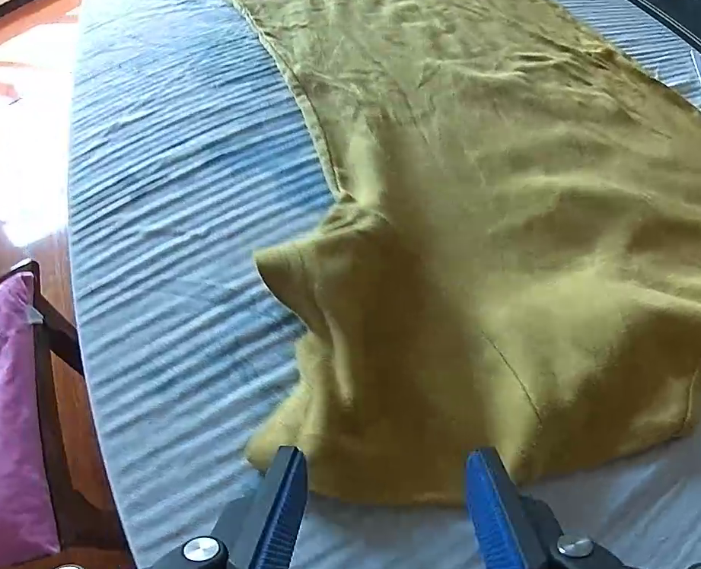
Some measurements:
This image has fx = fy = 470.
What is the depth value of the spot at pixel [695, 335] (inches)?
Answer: About 7.5 inches.
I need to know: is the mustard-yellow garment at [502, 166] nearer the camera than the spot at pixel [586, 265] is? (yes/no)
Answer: No.
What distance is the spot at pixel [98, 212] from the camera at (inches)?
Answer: About 9.9 inches.
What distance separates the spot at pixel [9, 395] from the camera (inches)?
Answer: About 18.3 inches.
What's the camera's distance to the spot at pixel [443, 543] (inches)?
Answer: About 6.1 inches.
